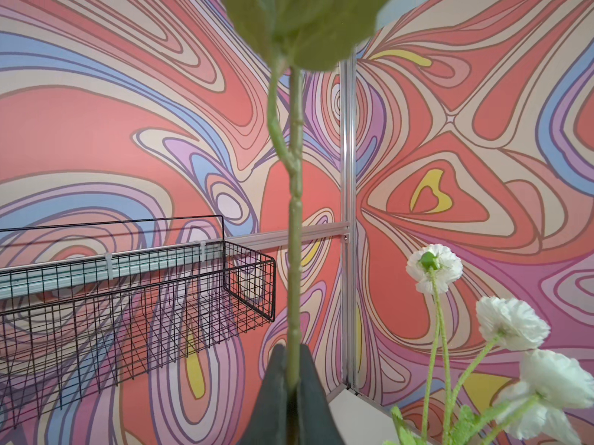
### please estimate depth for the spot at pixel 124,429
~15.6 inches

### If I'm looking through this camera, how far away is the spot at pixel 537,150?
~18.0 inches

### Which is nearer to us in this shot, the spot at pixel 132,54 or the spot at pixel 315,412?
the spot at pixel 315,412

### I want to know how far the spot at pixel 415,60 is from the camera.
~23.3 inches

